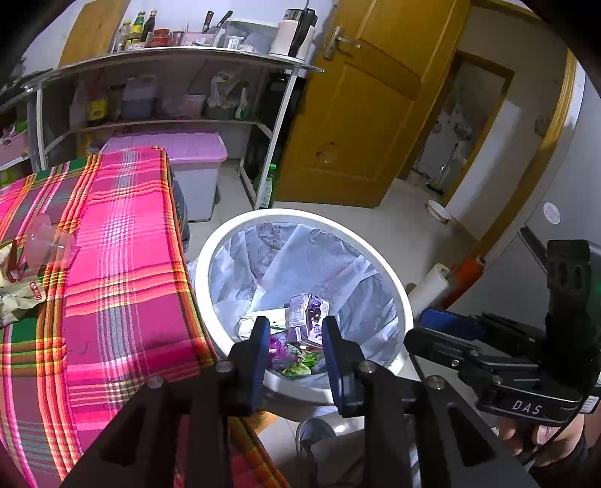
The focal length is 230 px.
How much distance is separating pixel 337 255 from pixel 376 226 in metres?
1.17

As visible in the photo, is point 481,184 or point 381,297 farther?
point 481,184

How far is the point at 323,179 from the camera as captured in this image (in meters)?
1.23

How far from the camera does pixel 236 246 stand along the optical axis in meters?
0.27

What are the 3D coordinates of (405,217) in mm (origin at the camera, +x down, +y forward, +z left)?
(-362, 1695, -863)

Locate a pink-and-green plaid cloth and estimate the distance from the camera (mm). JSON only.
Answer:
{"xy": [124, 269], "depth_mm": 141}

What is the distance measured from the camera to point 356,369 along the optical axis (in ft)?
0.25

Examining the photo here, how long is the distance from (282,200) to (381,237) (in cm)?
62.8

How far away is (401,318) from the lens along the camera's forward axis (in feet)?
0.81

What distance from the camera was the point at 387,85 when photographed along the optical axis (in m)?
0.86

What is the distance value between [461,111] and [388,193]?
80.09 inches

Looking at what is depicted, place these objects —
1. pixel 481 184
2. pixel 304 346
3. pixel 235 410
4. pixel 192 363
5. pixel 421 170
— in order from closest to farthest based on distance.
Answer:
pixel 235 410, pixel 192 363, pixel 304 346, pixel 481 184, pixel 421 170

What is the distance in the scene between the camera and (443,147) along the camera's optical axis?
2474 mm

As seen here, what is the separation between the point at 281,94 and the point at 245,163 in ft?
1.51

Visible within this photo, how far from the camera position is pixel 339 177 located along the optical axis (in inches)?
49.55

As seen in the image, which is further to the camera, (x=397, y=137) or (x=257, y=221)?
(x=397, y=137)

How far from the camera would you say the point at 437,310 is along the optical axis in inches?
6.50

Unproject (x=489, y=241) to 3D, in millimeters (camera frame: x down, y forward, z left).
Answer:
(-105, 860, -963)

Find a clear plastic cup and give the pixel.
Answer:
[50, 243]
